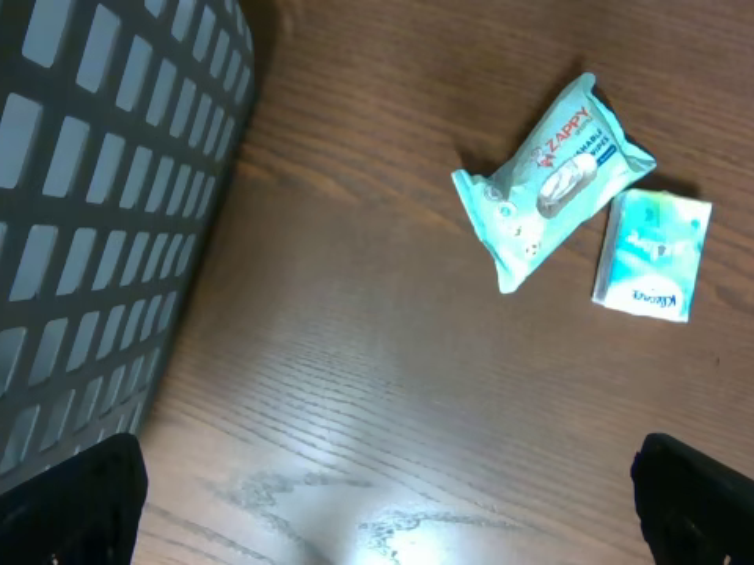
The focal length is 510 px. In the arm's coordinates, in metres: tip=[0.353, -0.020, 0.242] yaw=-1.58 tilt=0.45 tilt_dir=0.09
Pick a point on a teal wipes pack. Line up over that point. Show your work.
Teal wipes pack: at (577, 164)
Going straight down, the gripper lands at: (401, 331)
Offset right in the picture: about 0.102 m
Offset up in the picture: about 0.103 m
Picture right, in the arm's axes = (cos(yaw), sin(yaw)) = (cos(-1.58), sin(-1.58)) = (-0.009, -1.000)
Picture up, in the arm's axes = (-sin(yaw), cos(yaw)) = (1.000, -0.009)
Move = offset right * picture right + offset up * picture up = 0.102 * (-0.009, -1.000) + 0.103 * (1.000, -0.009) = (0.102, -0.103) m
Goal = tip + move = (0.353, -0.020) + (0.102, -0.103) = (0.455, -0.123) m
Length of the move = sqrt(0.102^2 + (-0.103)^2) = 0.145 m
Already lined up (within 0.02 m)? 0.145 >= 0.02, so no
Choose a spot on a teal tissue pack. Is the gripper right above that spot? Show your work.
Teal tissue pack: at (657, 225)
Going straight down, the gripper lands at: (401, 331)
Offset right in the picture: about 0.153 m
Offset up in the picture: about 0.068 m
Picture right, in the arm's axes = (cos(yaw), sin(yaw)) = (cos(-1.58), sin(-1.58)) = (-0.009, -1.000)
Picture up, in the arm's axes = (-sin(yaw), cos(yaw)) = (1.000, -0.009)
Move = offset right * picture right + offset up * picture up = 0.153 * (-0.009, -1.000) + 0.068 * (1.000, -0.009) = (0.067, -0.154) m
Goal = tip + move = (0.353, -0.020) + (0.067, -0.154) = (0.420, -0.174) m
Length of the move = sqrt(0.067^2 + (-0.154)^2) = 0.168 m
Lined up (within 0.02 m)? 0.168 >= 0.02, so no
